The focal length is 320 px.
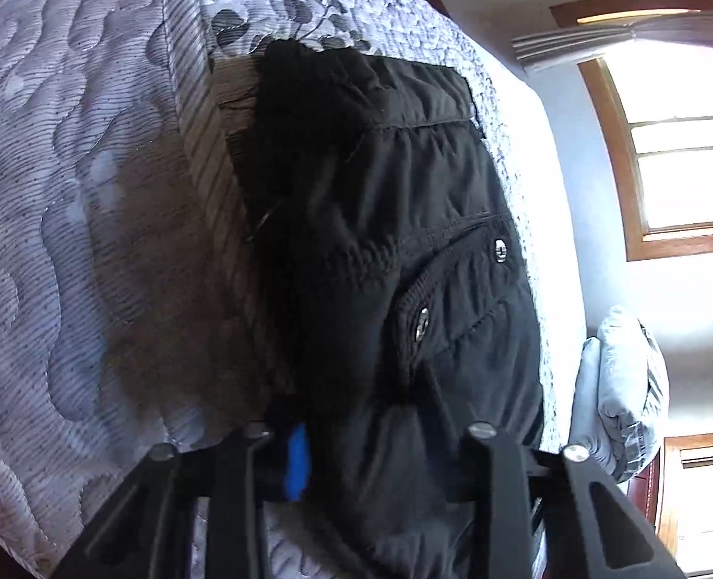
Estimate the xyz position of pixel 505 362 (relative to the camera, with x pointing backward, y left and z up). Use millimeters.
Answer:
(-160, -82, -40)

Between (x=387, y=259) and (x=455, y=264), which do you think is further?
(x=455, y=264)

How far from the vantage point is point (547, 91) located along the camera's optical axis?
4.496 ft

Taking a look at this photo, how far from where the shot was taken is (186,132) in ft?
0.30

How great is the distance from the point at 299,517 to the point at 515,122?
2.695 feet

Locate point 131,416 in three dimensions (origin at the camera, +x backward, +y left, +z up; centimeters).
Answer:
(-7.5, 7.0, -3.9)

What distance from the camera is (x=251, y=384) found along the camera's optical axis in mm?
111

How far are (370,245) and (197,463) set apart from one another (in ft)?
0.26

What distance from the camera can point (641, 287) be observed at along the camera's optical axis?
4.992 ft

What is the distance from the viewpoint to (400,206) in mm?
99

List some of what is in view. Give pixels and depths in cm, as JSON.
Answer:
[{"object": "pants", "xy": [393, 265], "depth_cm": 9.8}]

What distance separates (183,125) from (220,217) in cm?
3.8

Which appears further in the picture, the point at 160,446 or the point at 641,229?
the point at 641,229

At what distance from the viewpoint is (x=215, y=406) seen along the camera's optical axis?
0.10 metres

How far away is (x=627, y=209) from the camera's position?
1431 millimetres

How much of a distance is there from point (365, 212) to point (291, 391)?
0.252 feet

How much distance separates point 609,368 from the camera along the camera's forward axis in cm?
99.4

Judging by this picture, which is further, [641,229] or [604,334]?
[641,229]
